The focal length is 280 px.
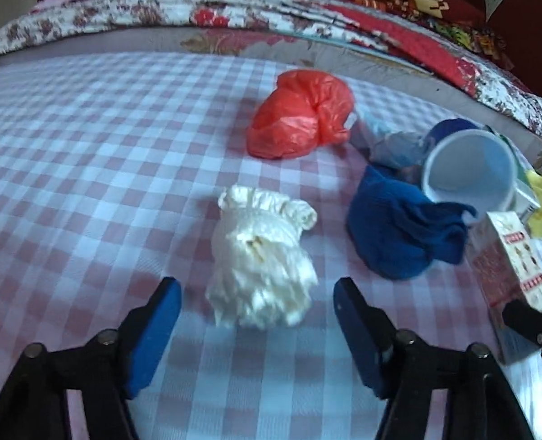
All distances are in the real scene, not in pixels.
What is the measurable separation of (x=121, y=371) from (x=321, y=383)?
8.8 centimetres

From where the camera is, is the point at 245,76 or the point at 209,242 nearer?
the point at 209,242

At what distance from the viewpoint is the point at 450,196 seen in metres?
0.200

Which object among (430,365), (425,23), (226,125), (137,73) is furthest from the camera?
(425,23)

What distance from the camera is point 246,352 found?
0.379ft

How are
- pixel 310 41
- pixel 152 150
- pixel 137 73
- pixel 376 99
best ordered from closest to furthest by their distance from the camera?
1. pixel 152 150
2. pixel 137 73
3. pixel 376 99
4. pixel 310 41

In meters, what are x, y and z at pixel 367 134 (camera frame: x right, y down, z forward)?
(0.079, -0.069, 0.206)

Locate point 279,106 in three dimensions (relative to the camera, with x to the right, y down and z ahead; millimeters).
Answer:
(6, -79, 180)

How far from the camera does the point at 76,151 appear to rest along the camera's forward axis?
0.177 meters

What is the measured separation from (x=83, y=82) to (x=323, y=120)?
29.7 centimetres

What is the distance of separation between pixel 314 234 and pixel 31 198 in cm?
20.0

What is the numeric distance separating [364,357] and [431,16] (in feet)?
4.682

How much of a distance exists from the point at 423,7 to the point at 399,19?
16.54 inches

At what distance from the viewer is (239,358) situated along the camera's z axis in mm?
113

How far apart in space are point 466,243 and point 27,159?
0.326 metres

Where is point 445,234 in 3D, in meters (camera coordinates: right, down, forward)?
(0.091, 0.008, 0.122)

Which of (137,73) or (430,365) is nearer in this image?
(430,365)

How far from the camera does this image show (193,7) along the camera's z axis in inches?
13.10

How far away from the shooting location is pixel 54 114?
206 millimetres

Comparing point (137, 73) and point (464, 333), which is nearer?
point (464, 333)

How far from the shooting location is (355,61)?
0.384 metres

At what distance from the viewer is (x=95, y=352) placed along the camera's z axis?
0.062 metres

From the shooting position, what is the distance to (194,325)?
0.390ft
